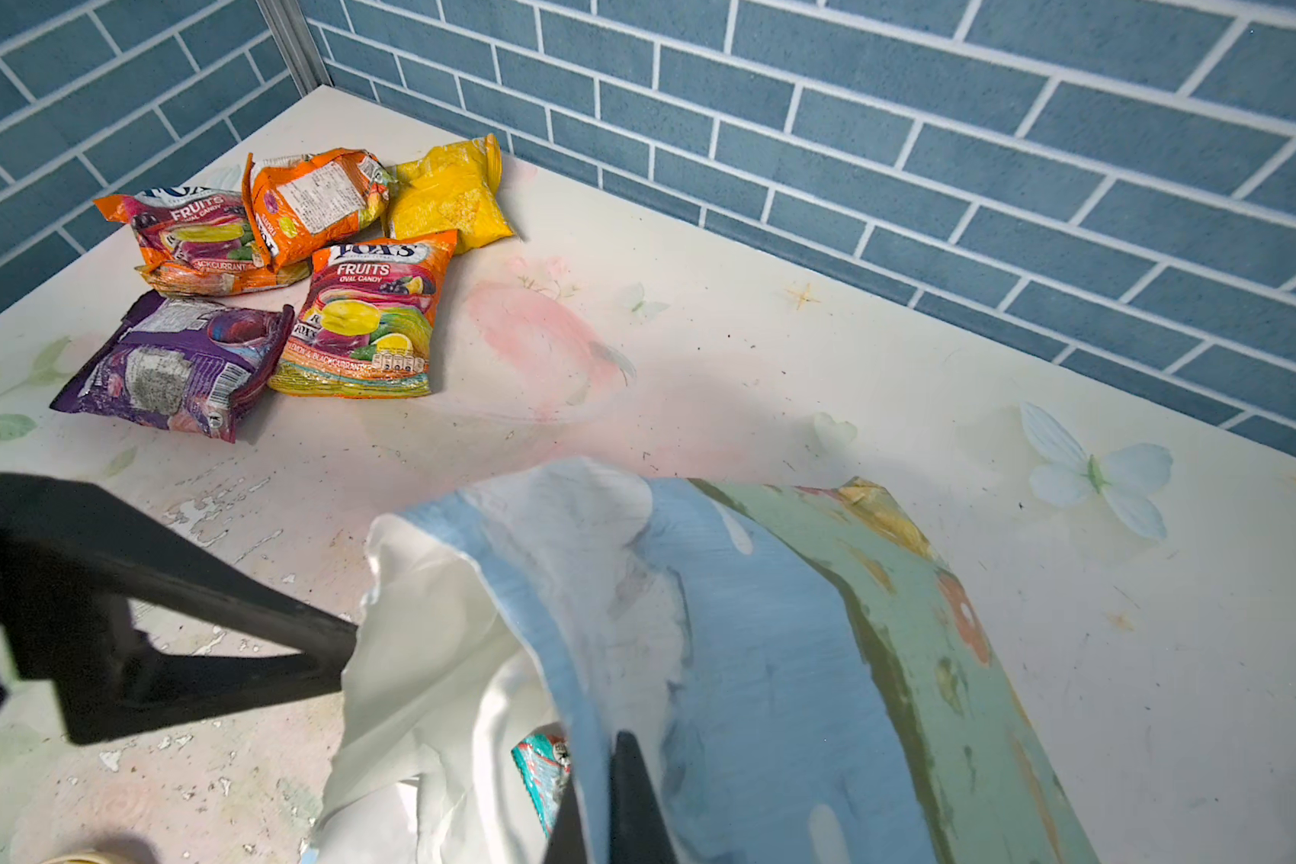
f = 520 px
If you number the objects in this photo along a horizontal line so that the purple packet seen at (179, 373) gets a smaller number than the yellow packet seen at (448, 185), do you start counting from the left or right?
left
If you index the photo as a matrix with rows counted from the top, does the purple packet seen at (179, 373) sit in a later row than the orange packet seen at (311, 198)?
yes
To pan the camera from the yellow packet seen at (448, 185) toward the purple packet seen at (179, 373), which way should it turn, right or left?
left
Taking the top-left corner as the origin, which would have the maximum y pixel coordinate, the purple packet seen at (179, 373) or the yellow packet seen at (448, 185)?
the purple packet
